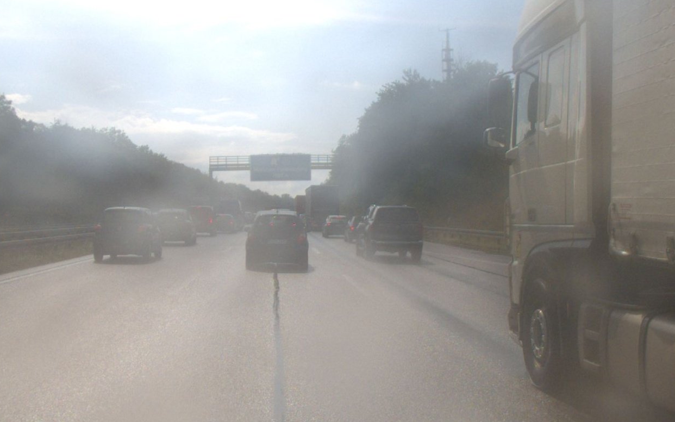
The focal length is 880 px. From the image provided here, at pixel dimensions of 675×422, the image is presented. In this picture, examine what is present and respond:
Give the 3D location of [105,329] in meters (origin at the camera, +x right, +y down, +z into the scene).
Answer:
(-3.02, 1.47, 11.31)

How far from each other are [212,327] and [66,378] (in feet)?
12.3

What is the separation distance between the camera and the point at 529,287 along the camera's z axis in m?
8.42

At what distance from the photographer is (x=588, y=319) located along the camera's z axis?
6.88m

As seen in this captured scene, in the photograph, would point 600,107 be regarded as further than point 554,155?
No

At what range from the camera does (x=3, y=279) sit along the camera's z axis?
63.2 feet

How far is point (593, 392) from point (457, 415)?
112cm

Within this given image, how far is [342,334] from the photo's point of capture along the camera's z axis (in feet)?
36.4

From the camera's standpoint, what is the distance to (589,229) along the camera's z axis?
685 centimetres

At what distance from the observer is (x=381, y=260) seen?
95.4ft

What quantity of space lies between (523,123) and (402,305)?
6.59 meters

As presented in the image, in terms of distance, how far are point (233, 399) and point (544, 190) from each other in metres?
3.27

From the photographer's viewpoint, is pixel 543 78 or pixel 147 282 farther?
pixel 147 282

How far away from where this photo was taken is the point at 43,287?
17343 millimetres

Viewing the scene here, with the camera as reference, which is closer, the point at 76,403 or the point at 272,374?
the point at 76,403

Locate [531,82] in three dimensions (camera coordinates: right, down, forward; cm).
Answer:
(189, -119, 865)

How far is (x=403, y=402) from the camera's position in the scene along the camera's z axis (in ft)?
23.5

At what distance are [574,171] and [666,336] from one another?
1972 mm

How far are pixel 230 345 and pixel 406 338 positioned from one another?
2169mm

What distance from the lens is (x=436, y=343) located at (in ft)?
34.0

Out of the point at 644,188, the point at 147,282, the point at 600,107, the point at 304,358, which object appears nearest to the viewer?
the point at 644,188

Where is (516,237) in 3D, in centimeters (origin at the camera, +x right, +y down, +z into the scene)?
(176, 25, 876)

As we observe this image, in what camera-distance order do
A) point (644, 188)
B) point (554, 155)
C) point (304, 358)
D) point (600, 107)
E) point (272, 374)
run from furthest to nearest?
point (304, 358)
point (272, 374)
point (554, 155)
point (600, 107)
point (644, 188)
